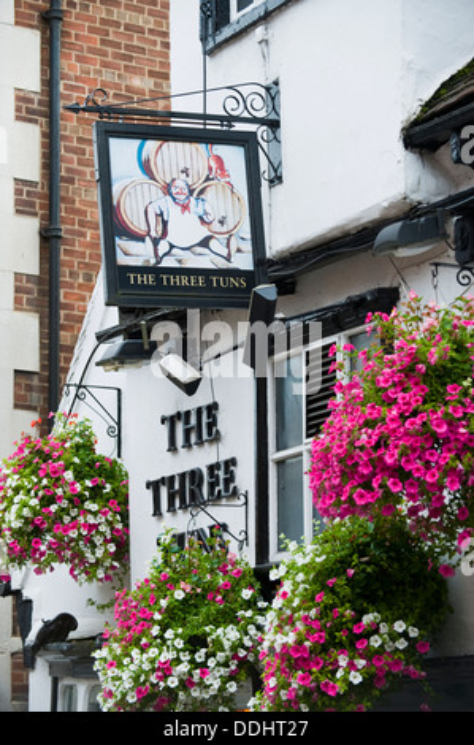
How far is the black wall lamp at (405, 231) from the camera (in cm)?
797.3
